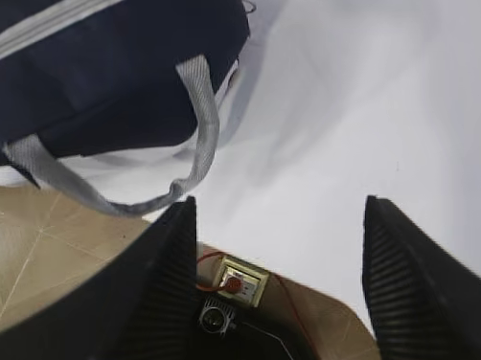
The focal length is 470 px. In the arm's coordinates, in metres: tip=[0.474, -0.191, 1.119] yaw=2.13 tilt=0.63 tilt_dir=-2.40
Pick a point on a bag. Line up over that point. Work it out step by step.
Bag: pixel (110, 33)
Going straight down, the gripper lands at: (317, 226)
Offset right in the image ≈ -0.111 m
Offset up in the image ≈ 0.111 m
Image right, in the arm's axes = (cos(yaw), sin(yaw)) = (cos(2.13), sin(2.13)) = (-0.531, 0.848)
Image up, in the arm's axes = (-sin(yaw), cos(yaw)) = (-0.848, -0.531)
Move = offset right × image right + offset up × image up = -0.111 × (-0.531, 0.848) + 0.111 × (-0.848, -0.531) = (-0.035, -0.153) m
New position = tip + move = (0.474, -0.191) + (-0.035, -0.153) = (0.439, -0.344) m
Distance to move = √((-0.035)² + (-0.153)²) = 0.157 m
Lined up before moving (within 0.02 m)? 0.157 ≥ 0.02, so no
